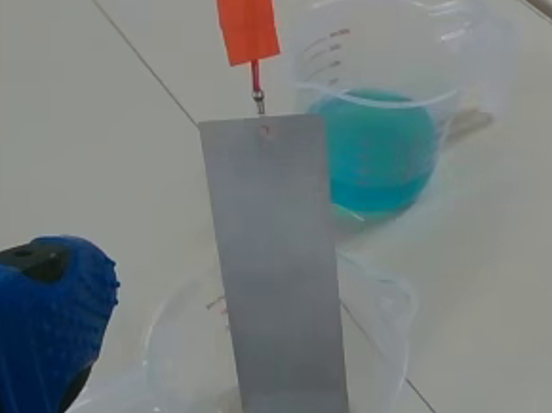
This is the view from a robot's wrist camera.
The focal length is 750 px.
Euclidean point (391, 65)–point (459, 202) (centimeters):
8.8
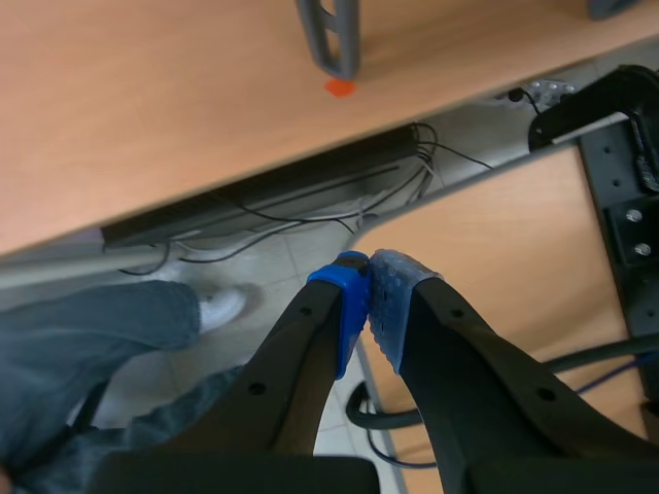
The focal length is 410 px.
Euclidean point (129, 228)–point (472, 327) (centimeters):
59.8
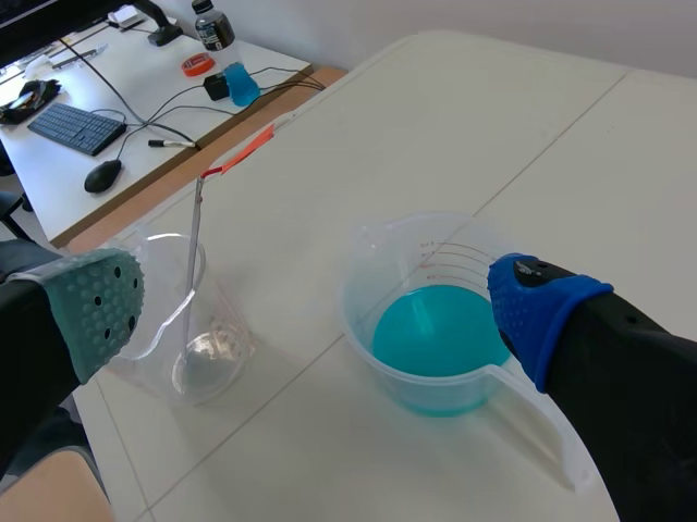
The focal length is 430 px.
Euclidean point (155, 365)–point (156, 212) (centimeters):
24.4
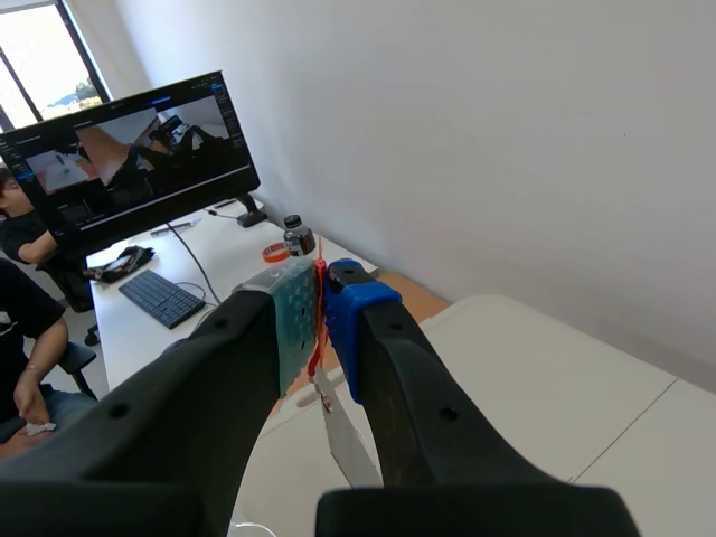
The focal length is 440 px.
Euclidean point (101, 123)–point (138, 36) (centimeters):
157.8
